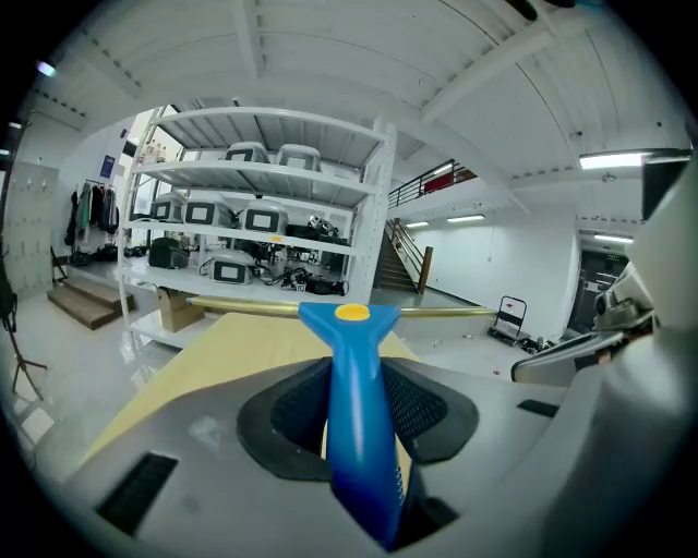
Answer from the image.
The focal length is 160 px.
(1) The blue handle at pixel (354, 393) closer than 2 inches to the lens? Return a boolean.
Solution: False
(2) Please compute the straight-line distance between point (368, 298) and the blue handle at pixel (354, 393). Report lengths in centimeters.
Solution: They're about 153.5 centimeters apart.
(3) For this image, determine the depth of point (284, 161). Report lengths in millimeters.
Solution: 921 millimeters or so.
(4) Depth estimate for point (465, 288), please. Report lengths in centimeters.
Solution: The depth is 412.9 centimeters.
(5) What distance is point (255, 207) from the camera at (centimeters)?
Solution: That's 99.3 centimeters.
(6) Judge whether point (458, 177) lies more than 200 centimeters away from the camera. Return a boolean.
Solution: True
